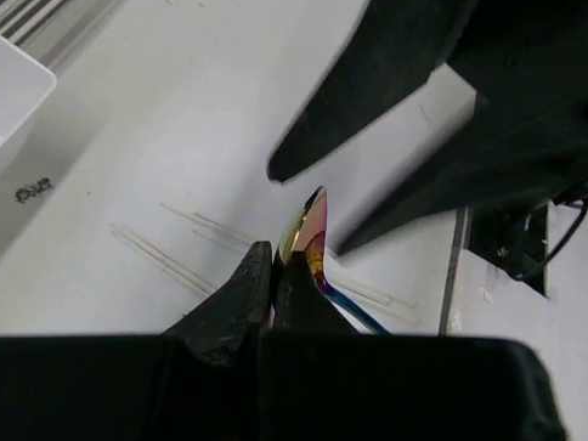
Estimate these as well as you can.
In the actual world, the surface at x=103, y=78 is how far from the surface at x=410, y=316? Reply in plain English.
The distance of the surface at x=103, y=78 from the surface at x=410, y=316 is about 37.2 centimetres.

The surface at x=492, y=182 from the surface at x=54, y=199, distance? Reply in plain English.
The distance separating the surface at x=492, y=182 and the surface at x=54, y=199 is roughly 34.8 centimetres.

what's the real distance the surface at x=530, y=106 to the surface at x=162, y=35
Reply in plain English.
The straight-line distance between the surface at x=530, y=106 and the surface at x=162, y=35 is 46.3 centimetres.

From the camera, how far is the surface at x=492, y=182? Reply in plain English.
The surface at x=492, y=182 lies at roughly 13.9 centimetres from the camera.

